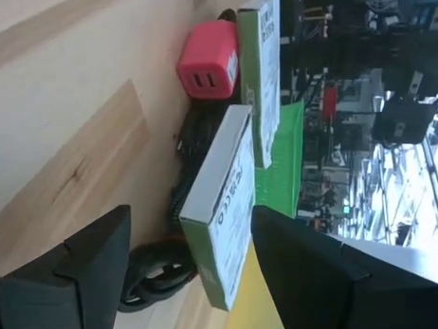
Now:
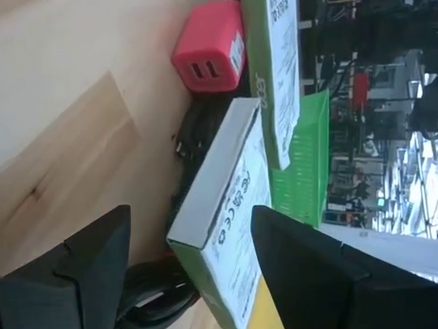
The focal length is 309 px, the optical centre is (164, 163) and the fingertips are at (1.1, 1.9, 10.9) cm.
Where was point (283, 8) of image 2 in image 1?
[270, 30]
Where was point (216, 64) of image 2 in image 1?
[215, 76]
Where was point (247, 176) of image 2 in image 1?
[240, 170]
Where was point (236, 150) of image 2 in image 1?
[234, 147]
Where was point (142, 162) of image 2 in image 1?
[151, 156]
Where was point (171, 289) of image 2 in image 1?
[170, 268]
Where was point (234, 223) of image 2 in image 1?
[229, 209]
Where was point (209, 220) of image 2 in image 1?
[214, 202]
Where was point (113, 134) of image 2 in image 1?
[131, 130]
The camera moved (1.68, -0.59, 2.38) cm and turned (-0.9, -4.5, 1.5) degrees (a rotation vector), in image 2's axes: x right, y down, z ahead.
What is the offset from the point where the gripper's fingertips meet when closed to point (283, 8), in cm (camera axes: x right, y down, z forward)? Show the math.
Match in image 1: (270, 30)
Lens distortion: small
With the camera's turn undone = (270, 30) rotated by (0.9, 4.5, -1.5) degrees = (295, 17)
Parallax in x = 295 - 283 = 12 px
Pixels from centre = 295 - 164 = 131 px
Depth = (focal length × move right - pixels from centre × move ahead) / parallax = (309 × 1.68 - 131 × 2.38) / 12 = (519.12 - 311.78) / 12 = 207.34 / 12 = 17.3 cm
Right of the camera = (x - centre x) × depth / focal length = (283 - 164) × 17.3 / 309 = 6.7 cm
Down from the camera = (y - centre y) × depth / focal length = (8 - 163) × 17.3 / 309 = -8.7 cm
From the fingertips = (right, down, depth) - fingertips = (6.7, -8.7, 17.3) - (1.1, 1.9, 10.9) = (5.6, -10.6, 6.4) cm
Is that point where the fingertips would close? no
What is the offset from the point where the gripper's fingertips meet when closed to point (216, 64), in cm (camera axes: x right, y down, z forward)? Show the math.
Match in image 1: (215, 76)
Lens distortion: small
With the camera's turn undone = (215, 76) rotated by (0.9, 4.5, -1.5) degrees = (238, 68)
Parallax in x = 238 - 216 = 22 px
Pixels from centre = 238 - 164 = 74 px
Depth = (focal length × move right - pixels from centre × move ahead) / parallax = (309 × 1.68 - 74 × 2.38) / 22 = (519.12 - 176.12) / 22 = 343 / 22 = 15.6 cm
Right of the camera = (x - centre x) × depth / focal length = (216 - 164) × 15.6 / 309 = 2.6 cm
Down from the camera = (y - centre y) × depth / focal length = (64 - 163) × 15.6 / 309 = -5.0 cm
From the fingertips = (right, down, depth) - fingertips = (2.6, -5.0, 15.6) - (1.1, 1.9, 10.9) = (1.5, -6.9, 4.7) cm
Is that point where the fingertips would close? no
